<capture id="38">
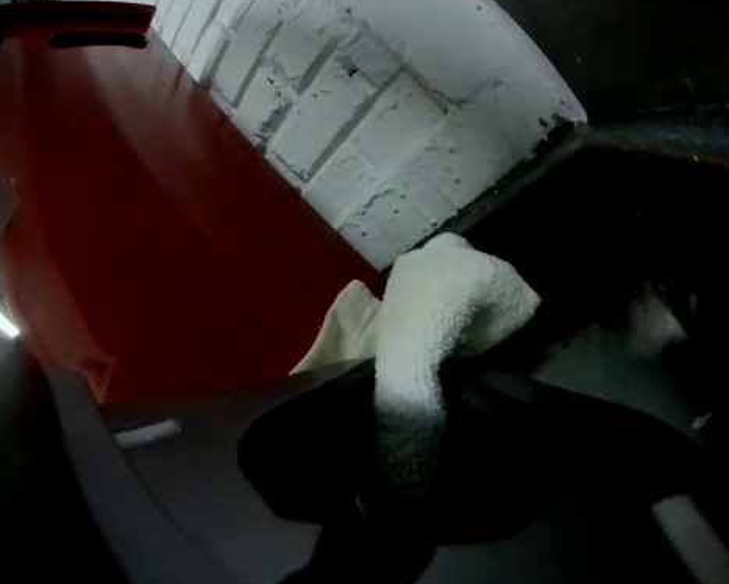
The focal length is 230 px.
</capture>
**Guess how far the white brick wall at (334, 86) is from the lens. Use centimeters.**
Approximately 16.7 cm.

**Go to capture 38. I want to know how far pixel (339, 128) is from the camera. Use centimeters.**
18.9 cm.

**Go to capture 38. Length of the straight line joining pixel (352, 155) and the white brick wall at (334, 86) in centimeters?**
approx 6.8 cm

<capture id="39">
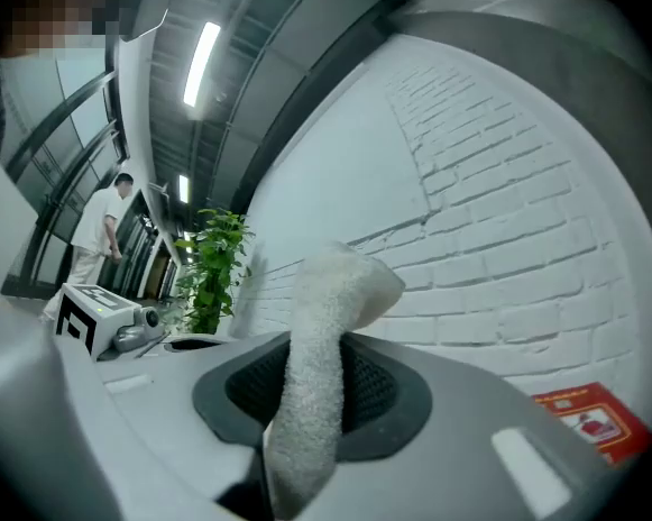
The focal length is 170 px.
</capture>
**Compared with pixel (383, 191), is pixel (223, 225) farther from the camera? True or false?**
True

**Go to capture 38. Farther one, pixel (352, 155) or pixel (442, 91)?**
Pixel (352, 155) is farther.

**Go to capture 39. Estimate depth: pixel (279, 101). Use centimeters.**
Estimated at 157.3 cm.

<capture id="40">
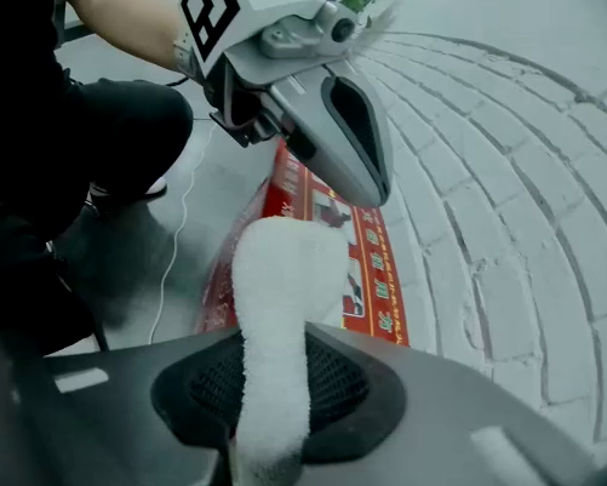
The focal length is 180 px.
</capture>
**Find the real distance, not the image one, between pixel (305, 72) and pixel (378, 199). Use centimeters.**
I get 9.3 cm.

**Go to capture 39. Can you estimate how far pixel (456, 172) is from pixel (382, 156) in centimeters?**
It's about 31.3 cm.

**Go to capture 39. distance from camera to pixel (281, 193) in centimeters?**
Approximately 147.0 cm.

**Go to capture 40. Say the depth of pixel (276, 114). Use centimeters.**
That's 9.1 cm.

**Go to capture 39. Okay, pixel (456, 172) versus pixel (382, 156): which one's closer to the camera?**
Pixel (456, 172) is closest.

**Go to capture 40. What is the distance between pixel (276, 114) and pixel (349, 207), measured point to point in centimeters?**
Somewhere around 17.0 cm.

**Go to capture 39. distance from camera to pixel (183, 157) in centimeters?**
It's about 235.0 cm away.

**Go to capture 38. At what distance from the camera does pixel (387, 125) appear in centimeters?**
16.9 cm.

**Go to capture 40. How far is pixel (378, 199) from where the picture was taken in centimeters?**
It's roughly 11.8 cm from the lens.

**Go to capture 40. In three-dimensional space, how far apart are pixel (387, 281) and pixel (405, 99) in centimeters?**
It's about 50.1 cm.

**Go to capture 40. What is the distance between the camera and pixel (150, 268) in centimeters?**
About 51.3 cm.

